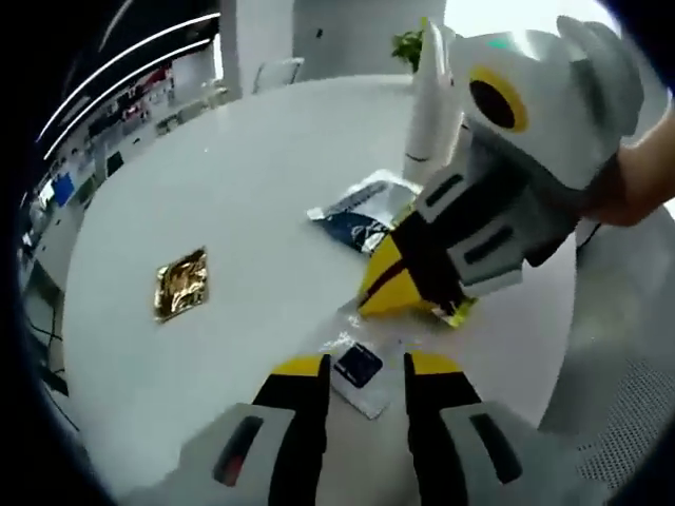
(1) Range to the point at (489, 283)?
A) 9.0 centimetres B) 5.0 centimetres C) 16.3 centimetres
Solution: A) 9.0 centimetres
(2) Estimate how far from the lens the point at (464, 257) is.
A) 4.4 centimetres B) 9.9 centimetres C) 6.6 centimetres D) 14.8 centimetres
Solution: B) 9.9 centimetres
(3) Which one is more in the foreground, the point at (394, 324) or the point at (391, 309)?
A) the point at (391, 309) B) the point at (394, 324)
Solution: A) the point at (391, 309)
(4) From where this photo was taken, how far away is the point at (515, 362)?
A) 24.8 centimetres B) 12.2 centimetres
Solution: B) 12.2 centimetres
(5) Is the distance from the camera to the point at (244, 129) greater than the distance to the point at (257, 336)?
A) No B) Yes
Solution: B) Yes
